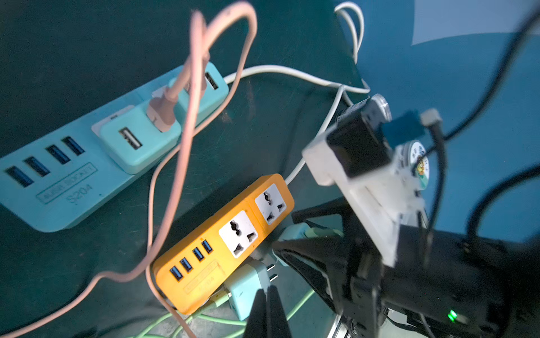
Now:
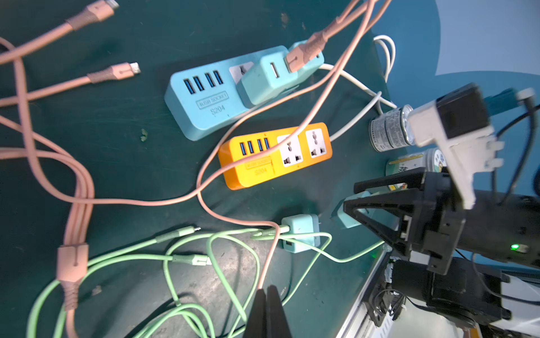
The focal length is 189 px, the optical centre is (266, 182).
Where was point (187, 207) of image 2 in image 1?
[77, 315]
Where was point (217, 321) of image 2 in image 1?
out of view
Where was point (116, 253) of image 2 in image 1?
out of view
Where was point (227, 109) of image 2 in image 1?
[97, 188]
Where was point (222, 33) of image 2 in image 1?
[91, 65]
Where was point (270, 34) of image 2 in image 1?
[174, 45]
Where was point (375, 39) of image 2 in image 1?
[336, 9]
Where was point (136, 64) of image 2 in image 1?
out of view
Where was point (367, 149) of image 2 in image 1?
hidden
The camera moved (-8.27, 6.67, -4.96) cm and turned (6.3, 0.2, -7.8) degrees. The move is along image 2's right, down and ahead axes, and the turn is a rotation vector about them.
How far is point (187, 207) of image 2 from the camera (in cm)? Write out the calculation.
In image 1: (77, 315)
Lens distortion: small, but non-square pixels can throw off triangulation
Depth ≈ 18.3 cm
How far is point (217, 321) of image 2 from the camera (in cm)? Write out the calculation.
In image 1: out of view, so can't triangulate
Depth ≈ 19.2 cm
